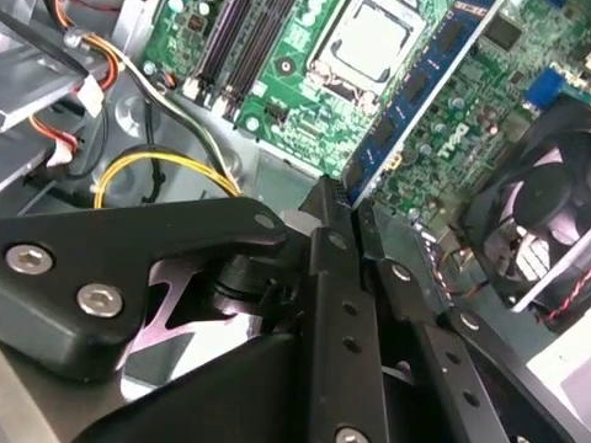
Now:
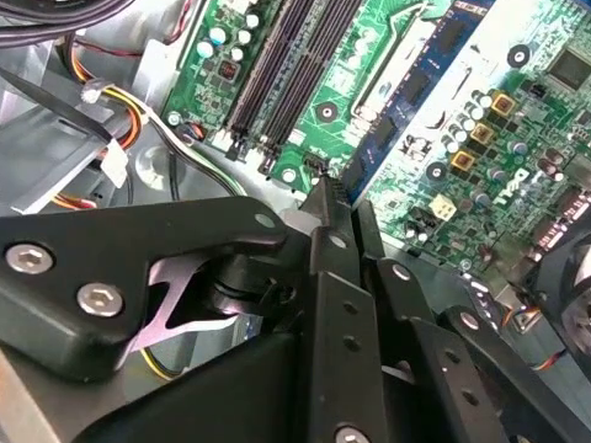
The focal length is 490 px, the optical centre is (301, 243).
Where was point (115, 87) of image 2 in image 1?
[95, 36]
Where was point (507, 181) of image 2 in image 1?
[449, 135]
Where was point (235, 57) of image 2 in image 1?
[202, 11]
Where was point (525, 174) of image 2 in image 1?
[465, 128]
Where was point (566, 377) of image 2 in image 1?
[488, 301]
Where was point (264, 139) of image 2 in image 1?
[229, 89]
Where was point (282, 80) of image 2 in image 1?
[245, 35]
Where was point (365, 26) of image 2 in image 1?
out of view
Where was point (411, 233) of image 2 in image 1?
hidden
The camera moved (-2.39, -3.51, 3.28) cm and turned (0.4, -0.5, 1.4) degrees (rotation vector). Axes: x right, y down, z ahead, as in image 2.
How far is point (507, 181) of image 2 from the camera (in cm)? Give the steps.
Match in image 1: (449, 135)
Lens distortion: small
Corrected for the turn = (449, 135) rotated by (-0.4, 0.5, -1.4) degrees = (451, 135)
Shift in x = 451 - 507 = -56 px
Pixels from centre = 451 - 301 = 150 px
Depth = (focal length * move right - pixels from centre * move ahead) / shift = (490 * (-2.39) - 150 * 3.28) / (-56) = (-1171.1 - 492) / (-56) = -1663.1 / (-56) = 29.7 cm
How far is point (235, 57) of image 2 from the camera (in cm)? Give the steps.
Match in image 1: (202, 11)
Lens distortion: small
Corrected for the turn = (202, 11) rotated by (-0.4, 0.5, -1.4) degrees = (201, 18)
Shift in y = 18 - 57 = -39 px
Pixels from centre = 18 - 243 = -225 px
Depth = (focal length * move down - pixels from centre * move ahead) / shift = (490 * (-3.51) - (-225) * 3.28) / (-39) = (-1719.9 - (-738)) / (-39) = -981.9 / (-39) = 25.2 cm
